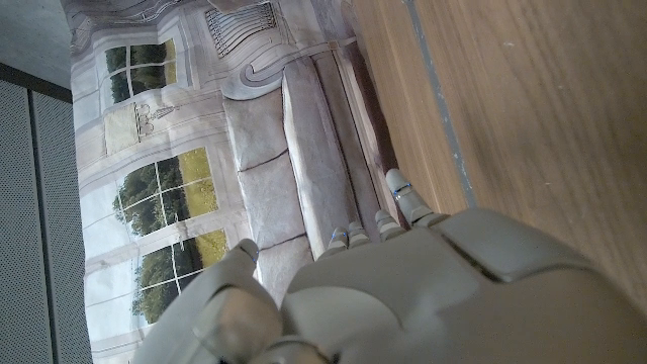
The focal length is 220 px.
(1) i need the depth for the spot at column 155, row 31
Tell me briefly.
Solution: Roughly 0.680 meters from the viewpoint.
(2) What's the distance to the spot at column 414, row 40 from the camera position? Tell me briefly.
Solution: Approximately 0.267 meters.
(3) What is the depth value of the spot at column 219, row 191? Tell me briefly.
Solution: Estimated at 0.549 meters.
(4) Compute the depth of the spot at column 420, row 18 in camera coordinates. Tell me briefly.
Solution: Depth: 0.242 meters.
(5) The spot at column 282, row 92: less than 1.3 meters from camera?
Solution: Yes
